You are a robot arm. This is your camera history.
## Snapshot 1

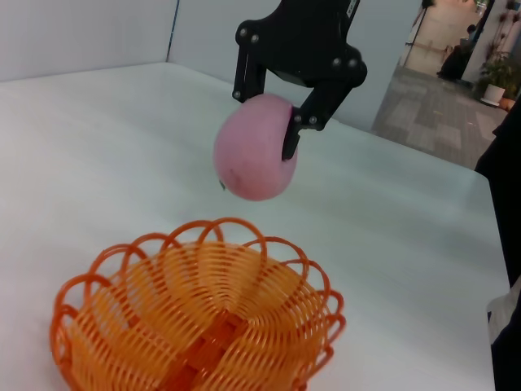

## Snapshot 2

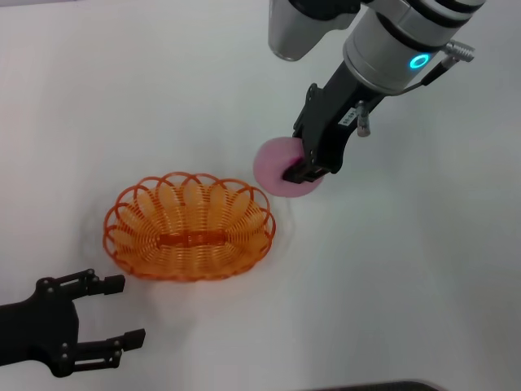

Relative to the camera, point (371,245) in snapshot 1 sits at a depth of 171 millimetres.
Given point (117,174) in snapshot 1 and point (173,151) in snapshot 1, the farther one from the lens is point (173,151) in snapshot 1.
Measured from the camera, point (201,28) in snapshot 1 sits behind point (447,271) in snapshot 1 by 147 millimetres.
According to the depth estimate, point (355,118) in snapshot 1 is 313 millimetres from the camera.
